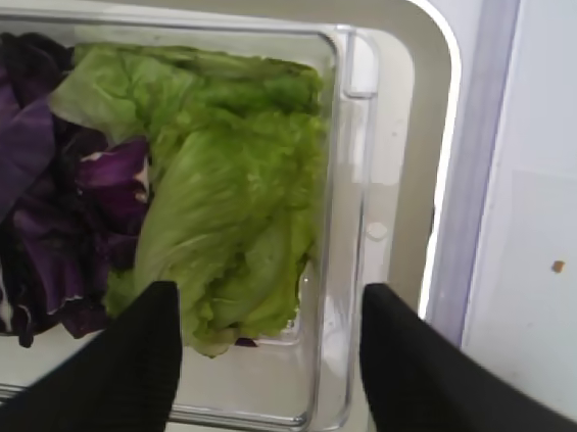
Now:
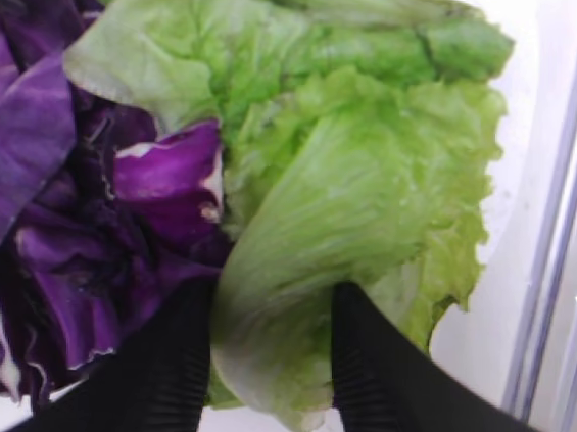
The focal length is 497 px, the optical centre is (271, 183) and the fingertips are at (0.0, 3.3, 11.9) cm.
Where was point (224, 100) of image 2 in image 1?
[147, 123]
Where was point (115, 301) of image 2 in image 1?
[82, 264]
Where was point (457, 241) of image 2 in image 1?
[307, 217]
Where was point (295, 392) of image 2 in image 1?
[195, 324]
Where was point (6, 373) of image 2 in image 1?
[3, 310]
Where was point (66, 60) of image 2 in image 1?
[50, 100]
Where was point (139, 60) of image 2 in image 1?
[94, 99]
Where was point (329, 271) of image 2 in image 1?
[208, 232]
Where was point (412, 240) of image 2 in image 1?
[264, 214]
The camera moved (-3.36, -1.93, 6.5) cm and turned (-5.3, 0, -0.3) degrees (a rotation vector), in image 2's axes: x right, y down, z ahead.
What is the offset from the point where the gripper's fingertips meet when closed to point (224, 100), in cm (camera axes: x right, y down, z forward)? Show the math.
In image 1: (147, 123)
Lens distortion: small
Corrected for the turn = (147, 123) rotated by (5.3, 0, 0.3) degrees = (145, 75)
Disparity in x = 145 − 224 = -79 px
Pixels from centre = 145 − 271 = -126 px
Depth = (focal length × move right − pixels from centre × move ahead) ÷ disparity = (497 × (-3.36) − (-126) × 6.5) ÷ (-79) = (-1669.92 − (-819)) ÷ (-79) = -850.92 ÷ (-79) = 10.8 cm
Right of the camera = (x − centre x) × depth ÷ focal length = (224 − 271) × 10.8 ÷ 497 = -1.0 cm
Down from the camera = (y − centre y) × depth ÷ focal length = (100 − 183) × 10.8 ÷ 497 = -1.8 cm
From the fingertips = (right, down, depth) − fingertips = (-1.0, -1.8, 10.8) − (0.0, 3.3, 11.9) = (-1.0, -5.1, -1.1) cm
Would the fingertips close on that exact spot? no
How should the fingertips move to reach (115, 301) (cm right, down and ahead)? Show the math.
In image 1: (82, 264)
Lens distortion: small
Corrected for the turn = (82, 264) rotated by (5.3, 0, 0.3) degrees = (84, 216)
Disparity in y = 216 − 301 = -85 px
Pixels from centre = 216 − 183 = 33 px
Depth = (focal length × move down − pixels from centre × move ahead) ÷ disparity = (497 × (-1.93) − 33 × 6.5) ÷ (-85) = (-959.21 − 214.5) ÷ (-85) = -1173.71 ÷ (-85) = 13.8 cm
Right of the camera = (x − centre x) × depth ÷ focal length = (115 − 271) × 13.8 ÷ 497 = -4.3 cm
Down from the camera = (y − centre y) × depth ÷ focal length = (301 − 183) × 13.8 ÷ 497 = 3.3 cm
From the fingertips = (right, down, depth) − fingertips = (-4.3, 3.3, 13.8) − (0.0, 3.3, 11.9) = (-4.3, 0.0, 1.9) cm
Would the fingertips close on that exact spot? no
